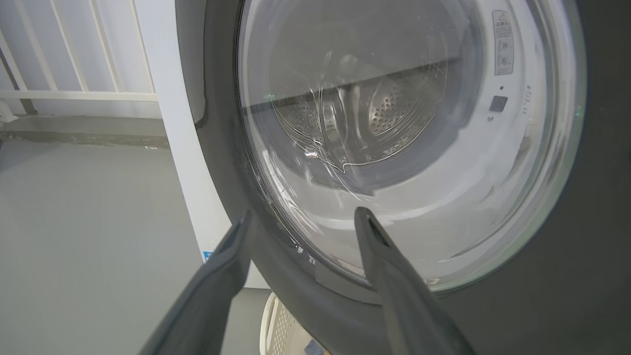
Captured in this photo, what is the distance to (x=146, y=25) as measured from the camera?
29.1cm

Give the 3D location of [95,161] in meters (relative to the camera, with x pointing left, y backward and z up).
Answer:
(0.939, -1.028, 0.069)

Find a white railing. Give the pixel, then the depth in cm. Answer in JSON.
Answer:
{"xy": [66, 92], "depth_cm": 110.8}

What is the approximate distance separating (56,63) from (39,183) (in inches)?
22.73

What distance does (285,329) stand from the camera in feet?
1.528

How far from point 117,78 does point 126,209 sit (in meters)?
0.703

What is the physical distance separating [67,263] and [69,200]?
1.051 feet

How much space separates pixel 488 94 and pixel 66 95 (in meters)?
1.643

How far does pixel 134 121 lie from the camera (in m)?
1.243

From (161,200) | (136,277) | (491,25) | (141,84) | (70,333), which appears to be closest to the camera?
(491,25)

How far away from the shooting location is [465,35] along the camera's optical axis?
298mm

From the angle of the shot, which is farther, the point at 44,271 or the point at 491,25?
the point at 44,271

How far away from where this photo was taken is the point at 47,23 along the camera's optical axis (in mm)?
943

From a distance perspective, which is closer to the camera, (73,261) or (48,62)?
(73,261)

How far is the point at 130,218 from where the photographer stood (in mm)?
745

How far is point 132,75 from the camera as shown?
3.565 ft

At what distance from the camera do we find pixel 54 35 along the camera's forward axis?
0.971 meters

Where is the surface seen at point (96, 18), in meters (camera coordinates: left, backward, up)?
(0.893, -0.946, 0.649)

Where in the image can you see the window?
(393,122)
